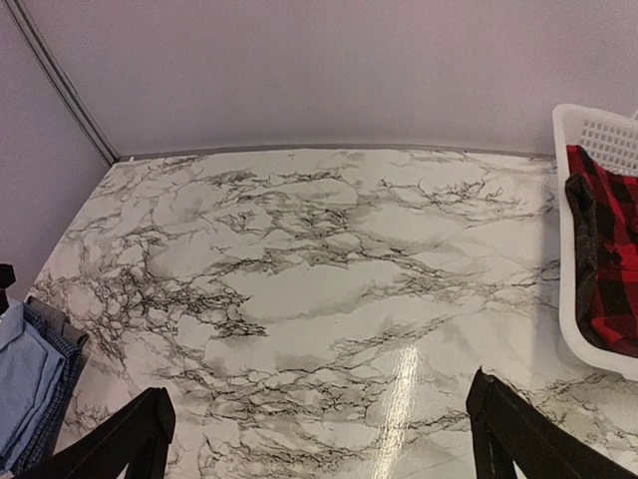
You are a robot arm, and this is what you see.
Q1. how far apart the surface at [219, 409] and the surface at [252, 419]
Give it in centimetres. A rough figure will do.
A1. 4 cm

Q2. how far apart the surface at [341, 400] and the surface at [474, 273]
Give it in centimetres. A rough figure will do.
A2. 20 cm

Q3. how far apart the surface at [232, 208] and the surface at [479, 391]
Give it in centimetres. A rough figure will do.
A3. 47 cm

Q4. So how far away from us is the surface at [232, 208] in this picture (centimetres)? A rough figure will do.
A4. 52 cm

Q5. How far into the scene is the surface at [479, 391], counting from the camera (centimetres)? A rough figure will do.
A5. 9 cm

Q6. How far does the surface at [367, 179] lie from the point of view of this shot (centimetres)? A rough figure will do.
A6. 49 cm

Q7. What's the camera depth reading for the surface at [219, 409] (centimetres)? A rough figure will do.
A7. 33 cm

